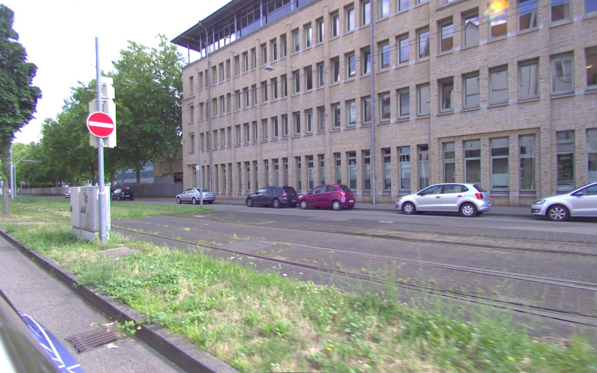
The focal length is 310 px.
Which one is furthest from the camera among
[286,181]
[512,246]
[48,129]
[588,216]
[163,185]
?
[48,129]

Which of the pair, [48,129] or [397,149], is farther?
[48,129]

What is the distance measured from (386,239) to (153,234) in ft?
23.0

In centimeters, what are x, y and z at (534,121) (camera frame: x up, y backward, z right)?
(299, -1480, 1151)

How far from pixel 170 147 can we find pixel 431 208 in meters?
32.1

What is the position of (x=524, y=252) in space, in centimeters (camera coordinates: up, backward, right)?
(-131, -627, 466)

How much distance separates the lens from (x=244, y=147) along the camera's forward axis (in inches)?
1146

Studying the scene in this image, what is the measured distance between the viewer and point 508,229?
888 cm

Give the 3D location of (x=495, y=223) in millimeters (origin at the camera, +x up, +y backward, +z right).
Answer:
(-1296, -10722, 6963)

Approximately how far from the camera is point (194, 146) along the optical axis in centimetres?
3465

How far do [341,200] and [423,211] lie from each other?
446 cm

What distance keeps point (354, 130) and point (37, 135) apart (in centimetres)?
7778

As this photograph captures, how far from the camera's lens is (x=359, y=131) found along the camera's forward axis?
2115 cm

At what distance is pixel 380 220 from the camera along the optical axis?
42.2 feet

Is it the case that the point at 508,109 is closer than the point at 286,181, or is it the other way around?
the point at 508,109

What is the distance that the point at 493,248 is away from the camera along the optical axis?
22.1 ft

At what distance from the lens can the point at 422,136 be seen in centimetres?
1838

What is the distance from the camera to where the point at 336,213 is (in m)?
16.5

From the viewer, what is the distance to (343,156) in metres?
22.0

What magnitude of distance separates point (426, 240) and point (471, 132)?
1152 centimetres

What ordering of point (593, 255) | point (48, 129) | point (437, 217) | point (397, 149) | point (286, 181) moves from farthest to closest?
1. point (48, 129)
2. point (286, 181)
3. point (397, 149)
4. point (437, 217)
5. point (593, 255)

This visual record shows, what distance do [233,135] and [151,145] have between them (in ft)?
47.0

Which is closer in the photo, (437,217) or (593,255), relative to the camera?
(593,255)
